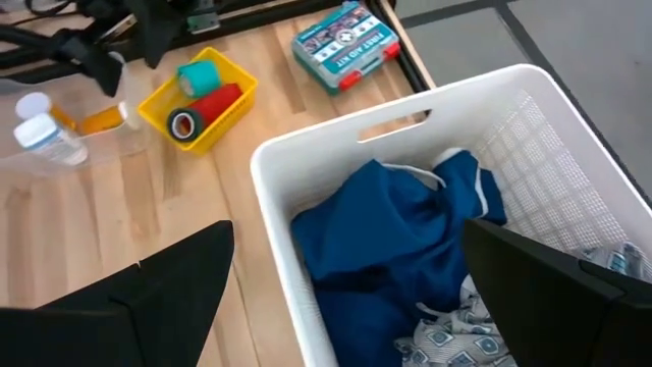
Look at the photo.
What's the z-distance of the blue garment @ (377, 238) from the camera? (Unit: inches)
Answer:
12.2 in
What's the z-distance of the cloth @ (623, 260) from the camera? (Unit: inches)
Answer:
11.2 in
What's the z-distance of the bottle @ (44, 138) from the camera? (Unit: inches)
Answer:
17.1 in
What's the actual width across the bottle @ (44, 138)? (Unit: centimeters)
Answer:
4.8 cm
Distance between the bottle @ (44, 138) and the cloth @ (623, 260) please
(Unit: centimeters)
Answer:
65.9 cm
